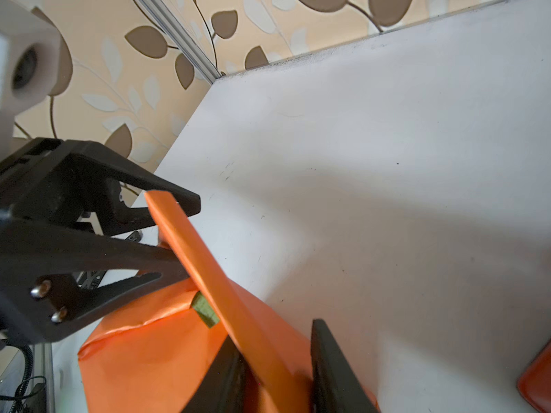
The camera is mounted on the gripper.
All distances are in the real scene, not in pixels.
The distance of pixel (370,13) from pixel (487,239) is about 0.369 m.
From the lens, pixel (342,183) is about 0.262 m away.
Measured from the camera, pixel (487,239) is 0.168 m away.
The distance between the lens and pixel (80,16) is 0.510 m.
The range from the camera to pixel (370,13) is 0.362 m.
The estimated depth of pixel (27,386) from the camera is 0.426 m.
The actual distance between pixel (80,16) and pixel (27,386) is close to 0.697 m.
